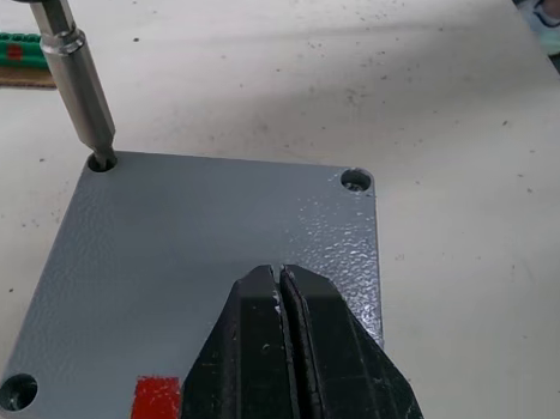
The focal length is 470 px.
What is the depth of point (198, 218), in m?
0.112
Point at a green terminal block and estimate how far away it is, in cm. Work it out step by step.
Location: (6, 49)
Endpoints: (6, 64), (8, 33)
Size in pixels = sqrt((8 - 6)**2 + (64 - 33)**2) = 31 px
Actual size ~ 1.5 cm
Depth = focal length * actual size / size in pixels = 470 * 1.5 / 31 = 22.7 cm
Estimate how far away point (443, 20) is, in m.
0.250
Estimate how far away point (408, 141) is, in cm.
19.9
